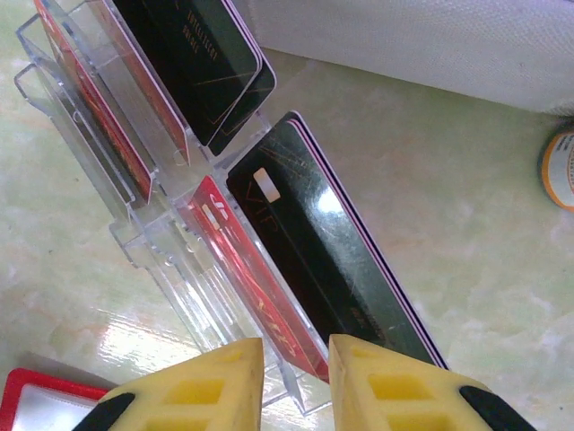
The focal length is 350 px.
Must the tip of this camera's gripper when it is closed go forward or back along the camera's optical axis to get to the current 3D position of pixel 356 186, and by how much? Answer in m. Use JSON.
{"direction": "forward", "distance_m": 0.109}

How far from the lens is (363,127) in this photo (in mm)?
199

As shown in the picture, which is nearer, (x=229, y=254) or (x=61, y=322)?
(x=229, y=254)

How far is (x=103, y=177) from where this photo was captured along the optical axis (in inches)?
8.14

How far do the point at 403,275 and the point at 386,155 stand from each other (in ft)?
0.232

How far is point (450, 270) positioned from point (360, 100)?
0.368 ft

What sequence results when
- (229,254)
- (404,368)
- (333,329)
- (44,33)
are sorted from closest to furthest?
(404,368), (333,329), (229,254), (44,33)

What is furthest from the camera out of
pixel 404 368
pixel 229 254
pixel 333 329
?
pixel 229 254

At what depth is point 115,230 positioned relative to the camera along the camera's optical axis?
0.210 m

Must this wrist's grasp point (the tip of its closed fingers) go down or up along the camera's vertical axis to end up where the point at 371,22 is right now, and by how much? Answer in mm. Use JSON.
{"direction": "up", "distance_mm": 111}

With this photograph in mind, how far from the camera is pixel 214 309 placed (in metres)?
0.212

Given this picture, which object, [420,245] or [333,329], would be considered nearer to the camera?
[333,329]

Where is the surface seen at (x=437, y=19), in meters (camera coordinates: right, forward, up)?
(0.052, 0.122, 0.069)

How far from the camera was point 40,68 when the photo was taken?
19.8cm

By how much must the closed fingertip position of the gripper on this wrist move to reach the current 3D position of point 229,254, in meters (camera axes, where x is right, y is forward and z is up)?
(-0.024, 0.038, 0.022)

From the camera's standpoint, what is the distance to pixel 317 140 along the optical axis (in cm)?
19.9

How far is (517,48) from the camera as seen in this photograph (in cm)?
12.8

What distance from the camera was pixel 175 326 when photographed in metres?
0.214

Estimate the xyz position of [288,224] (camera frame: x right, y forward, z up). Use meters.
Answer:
(0.000, 0.103, -0.003)

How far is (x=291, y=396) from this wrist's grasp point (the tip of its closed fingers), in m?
0.141

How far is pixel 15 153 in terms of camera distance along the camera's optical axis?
20.7 centimetres

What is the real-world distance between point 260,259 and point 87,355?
0.173m

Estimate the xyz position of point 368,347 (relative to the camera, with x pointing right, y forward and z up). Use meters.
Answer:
(0.019, 0.082, -0.031)

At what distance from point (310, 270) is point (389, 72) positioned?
128mm

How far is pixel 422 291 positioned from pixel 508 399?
87 millimetres

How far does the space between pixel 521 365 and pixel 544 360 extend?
1.4cm

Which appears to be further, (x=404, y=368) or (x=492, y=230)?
(x=492, y=230)
